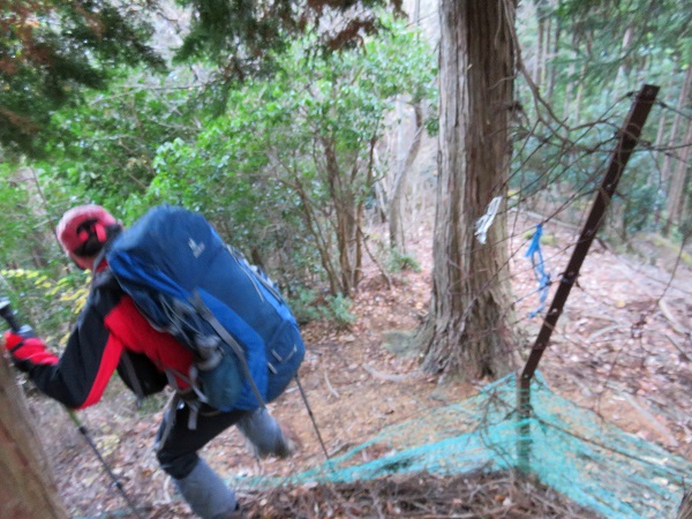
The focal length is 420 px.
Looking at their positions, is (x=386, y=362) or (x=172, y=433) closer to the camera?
(x=172, y=433)

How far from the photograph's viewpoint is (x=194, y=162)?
216 inches

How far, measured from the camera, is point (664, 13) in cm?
546

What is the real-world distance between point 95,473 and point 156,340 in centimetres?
282

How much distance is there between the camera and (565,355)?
4.73 metres

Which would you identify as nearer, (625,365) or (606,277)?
(625,365)

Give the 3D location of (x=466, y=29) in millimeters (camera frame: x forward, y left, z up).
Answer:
(3373, -967, 1845)

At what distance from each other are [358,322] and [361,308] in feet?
1.70

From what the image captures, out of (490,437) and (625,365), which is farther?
(625,365)

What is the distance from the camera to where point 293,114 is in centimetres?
572

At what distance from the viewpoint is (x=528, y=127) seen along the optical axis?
6.43 feet

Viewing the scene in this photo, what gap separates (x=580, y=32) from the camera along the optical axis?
4953 millimetres

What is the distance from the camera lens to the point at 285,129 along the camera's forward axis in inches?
229

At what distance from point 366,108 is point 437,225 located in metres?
2.51

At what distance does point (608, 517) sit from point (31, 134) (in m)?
3.81

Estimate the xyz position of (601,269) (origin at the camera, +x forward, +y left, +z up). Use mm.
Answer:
(7367, -4475, -172)

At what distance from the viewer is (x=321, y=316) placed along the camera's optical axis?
21.6 feet

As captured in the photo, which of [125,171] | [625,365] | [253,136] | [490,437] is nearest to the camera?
[490,437]

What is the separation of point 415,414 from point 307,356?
2135mm

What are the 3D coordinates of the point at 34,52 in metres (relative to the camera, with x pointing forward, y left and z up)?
(2.39, 1.78, 1.18)

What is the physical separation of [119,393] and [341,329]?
9.92 ft

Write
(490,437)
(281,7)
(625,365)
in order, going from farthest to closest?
1. (625,365)
2. (281,7)
3. (490,437)

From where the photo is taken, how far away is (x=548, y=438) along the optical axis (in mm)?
2438
